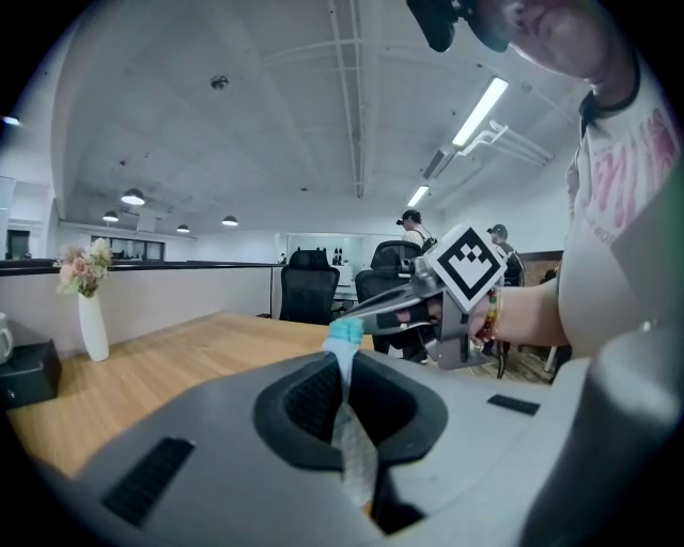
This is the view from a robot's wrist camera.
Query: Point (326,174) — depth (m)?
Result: Somewhere near 3.97 meters.
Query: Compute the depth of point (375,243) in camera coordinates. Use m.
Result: That's 4.94 meters.
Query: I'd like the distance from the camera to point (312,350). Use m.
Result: I'd estimate 0.48 meters.
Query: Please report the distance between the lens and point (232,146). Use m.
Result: Roughly 2.58 meters.
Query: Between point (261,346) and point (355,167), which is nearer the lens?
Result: Should be point (261,346).
